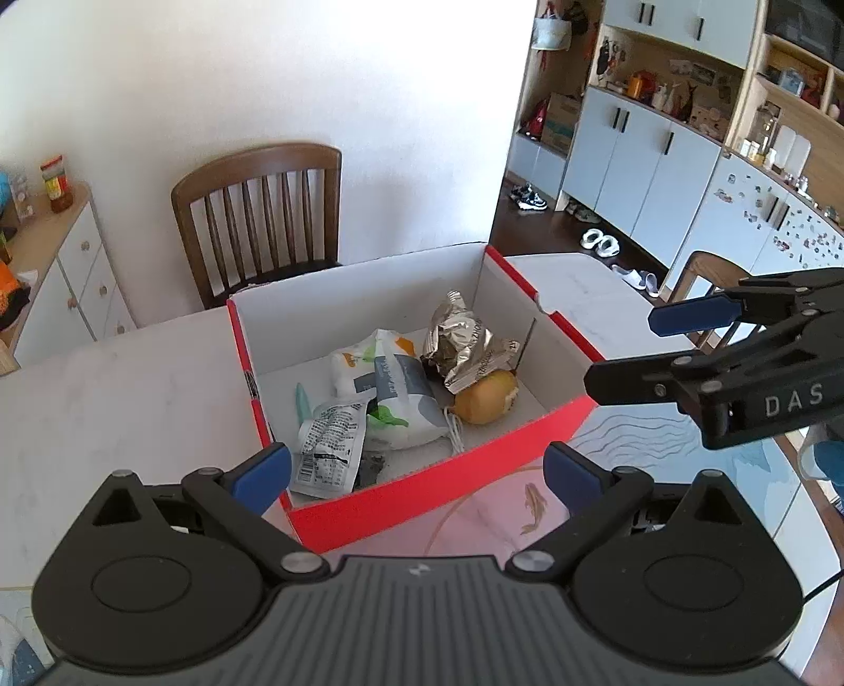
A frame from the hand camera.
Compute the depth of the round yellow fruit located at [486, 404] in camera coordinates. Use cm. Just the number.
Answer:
35.5
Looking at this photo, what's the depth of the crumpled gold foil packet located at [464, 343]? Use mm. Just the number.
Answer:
356
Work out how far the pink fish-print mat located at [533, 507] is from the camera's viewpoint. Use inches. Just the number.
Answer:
13.2
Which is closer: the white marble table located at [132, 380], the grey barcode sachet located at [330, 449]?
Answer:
grey barcode sachet
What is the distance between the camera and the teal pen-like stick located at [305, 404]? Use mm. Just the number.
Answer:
379
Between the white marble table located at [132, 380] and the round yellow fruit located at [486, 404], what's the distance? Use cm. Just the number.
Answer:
39.6
